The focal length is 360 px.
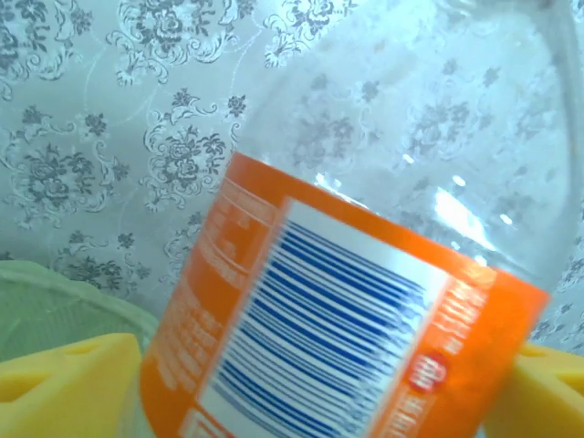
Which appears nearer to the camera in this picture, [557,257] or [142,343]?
[142,343]

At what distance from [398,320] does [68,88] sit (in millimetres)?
226

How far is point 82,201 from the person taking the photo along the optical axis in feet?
0.795

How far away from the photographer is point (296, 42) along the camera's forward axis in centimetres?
21.2

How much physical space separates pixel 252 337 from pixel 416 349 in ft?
0.104

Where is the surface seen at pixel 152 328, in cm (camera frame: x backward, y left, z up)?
(-21.7, 8.8, -6.6)

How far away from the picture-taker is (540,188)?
0.296m

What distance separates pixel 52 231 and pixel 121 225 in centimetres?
4.7

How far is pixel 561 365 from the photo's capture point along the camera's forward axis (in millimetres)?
71

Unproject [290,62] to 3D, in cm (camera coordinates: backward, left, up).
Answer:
(-21.7, 0.4, 9.6)

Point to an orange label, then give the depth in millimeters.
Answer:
[348,319], 67 millimeters

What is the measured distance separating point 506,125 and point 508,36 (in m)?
0.060

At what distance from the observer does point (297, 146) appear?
0.805ft

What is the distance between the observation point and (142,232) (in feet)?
0.859

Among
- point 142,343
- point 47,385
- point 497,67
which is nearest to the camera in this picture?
point 47,385

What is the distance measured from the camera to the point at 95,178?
0.236m

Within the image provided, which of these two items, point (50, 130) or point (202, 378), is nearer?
point (202, 378)

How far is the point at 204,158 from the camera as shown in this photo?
24.0cm
